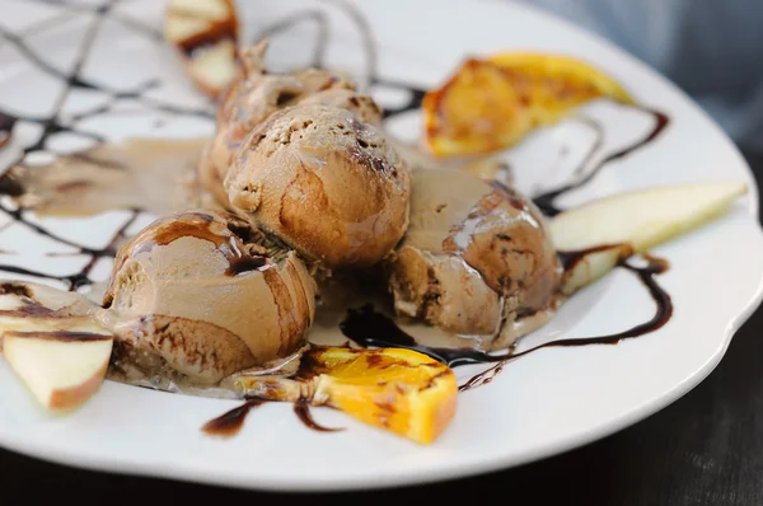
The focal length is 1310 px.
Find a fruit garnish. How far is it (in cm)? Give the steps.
Position in the image: (370, 388)
Opposite edges: (240, 378), (454, 398)
Apparent size = √((454 - 240)² + (398 - 378)²) = 215 px
Physical size ≈ 4.7 cm
Distance from the camera = focal length × physical size / apparent size = 1310 × 4.7 / 215 = 28.6 cm
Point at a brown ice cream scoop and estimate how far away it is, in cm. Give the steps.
Position in the image: (206, 298)
Opposite edges: (104, 300), (313, 295)
Apparent size = √((313 - 104)² + (300 - 295)²) = 209 px
Physical size ≈ 4.8 cm
Distance from the camera = focal length × physical size / apparent size = 1310 × 4.8 / 209 = 30.1 cm
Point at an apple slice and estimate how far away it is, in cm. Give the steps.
Position in the image: (632, 226)
Opposite edges: (561, 252), (744, 186)
Apparent size = √((744 - 561)² + (252 - 186)²) = 195 px
Physical size ≈ 5.5 cm
Distance from the camera = focal length × physical size / apparent size = 1310 × 5.5 / 195 = 36.9 cm
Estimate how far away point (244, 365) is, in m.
0.30
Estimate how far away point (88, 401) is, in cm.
27.9
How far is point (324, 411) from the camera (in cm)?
28.5
